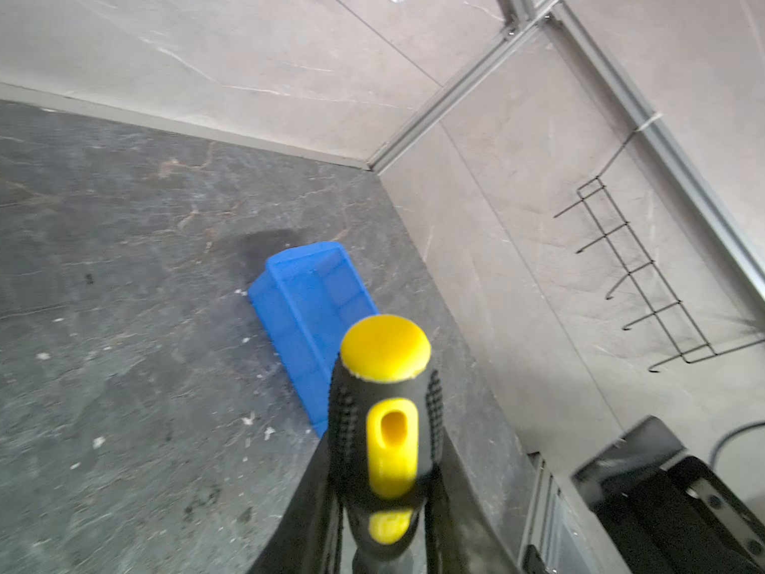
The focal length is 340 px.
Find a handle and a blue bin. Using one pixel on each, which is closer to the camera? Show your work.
Handle: at (387, 415), depth ≈ 6.1 cm
Blue bin: at (317, 294), depth ≈ 46.8 cm
Comparison: 6.1 < 46.8
Closer: handle
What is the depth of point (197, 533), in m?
0.256
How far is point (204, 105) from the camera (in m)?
0.455
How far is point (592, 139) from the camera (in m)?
0.654
